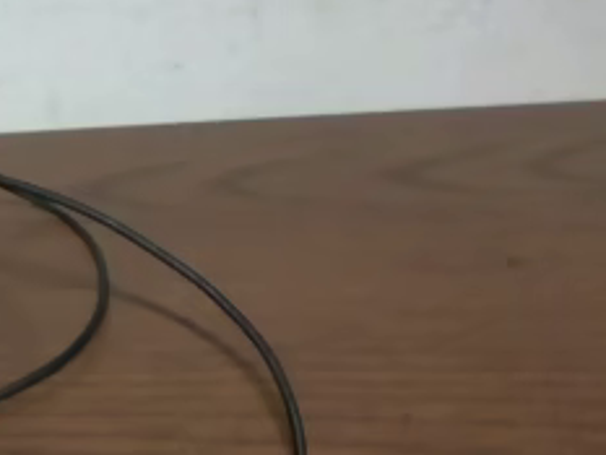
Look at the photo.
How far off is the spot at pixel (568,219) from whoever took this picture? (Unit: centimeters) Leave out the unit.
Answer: 50.9
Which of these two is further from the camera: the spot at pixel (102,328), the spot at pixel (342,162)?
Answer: spot at pixel (342,162)
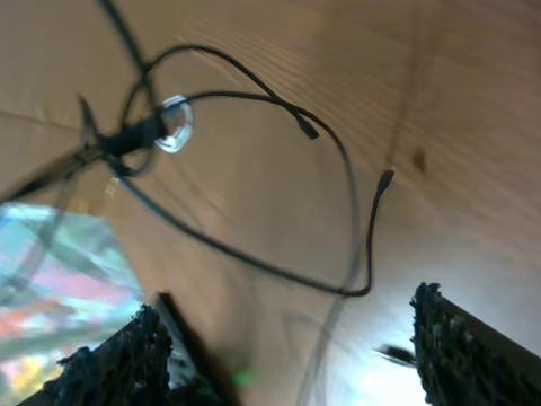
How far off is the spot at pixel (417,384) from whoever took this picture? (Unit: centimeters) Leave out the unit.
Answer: 8.2
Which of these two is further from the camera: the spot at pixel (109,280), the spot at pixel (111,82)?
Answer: spot at pixel (109,280)
